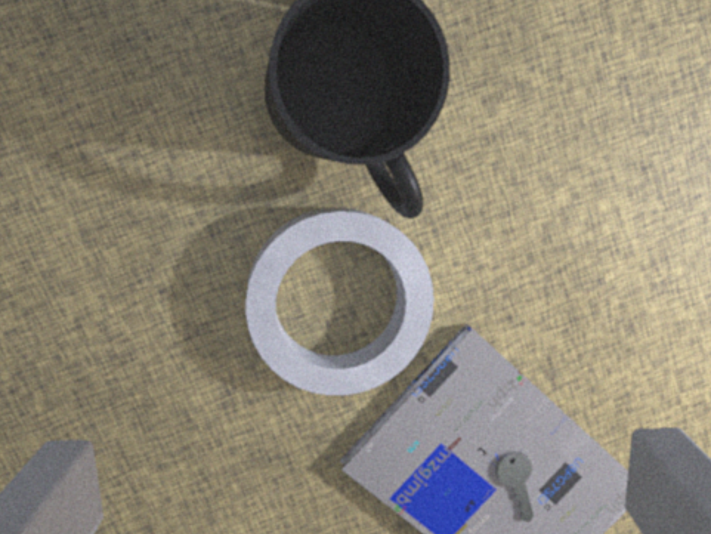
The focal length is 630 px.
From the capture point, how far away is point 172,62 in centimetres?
34.3

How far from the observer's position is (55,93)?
0.337 metres

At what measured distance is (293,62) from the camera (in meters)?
0.350

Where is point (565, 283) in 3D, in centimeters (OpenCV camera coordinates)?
(13.4, 1.0, 40.7)

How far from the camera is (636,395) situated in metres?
0.431

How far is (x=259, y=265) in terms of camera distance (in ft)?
1.142

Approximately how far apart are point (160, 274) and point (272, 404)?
0.106 metres

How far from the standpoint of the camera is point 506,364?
0.397 meters

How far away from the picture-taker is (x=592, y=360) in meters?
0.420

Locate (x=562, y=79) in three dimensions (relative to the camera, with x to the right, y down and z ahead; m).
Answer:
(0.124, -0.113, 0.381)

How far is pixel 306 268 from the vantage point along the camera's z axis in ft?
1.238

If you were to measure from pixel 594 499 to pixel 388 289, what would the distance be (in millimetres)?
205
